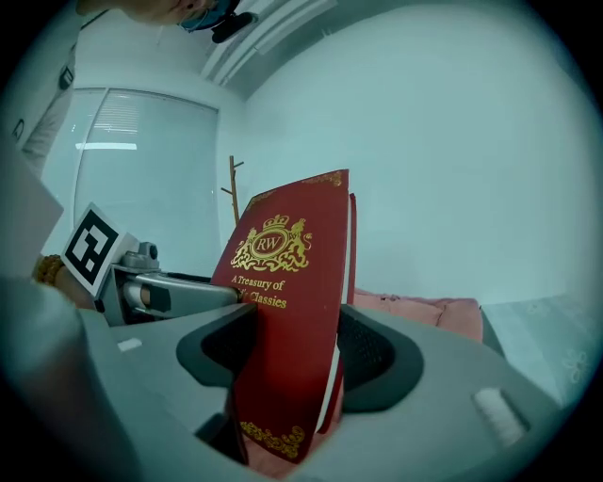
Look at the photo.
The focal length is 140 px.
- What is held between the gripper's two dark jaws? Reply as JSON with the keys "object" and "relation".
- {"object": "book", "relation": "between the gripper's jaws"}
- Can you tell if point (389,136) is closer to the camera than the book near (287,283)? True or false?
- false
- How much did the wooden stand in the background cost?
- The photo doesn't show what the stand cost, so I can't tell.
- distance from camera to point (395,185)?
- 60.8 cm
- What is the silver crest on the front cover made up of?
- The crest is gold rather than silver, and it shows the letters RW with a crown above and an animal figure on each side.
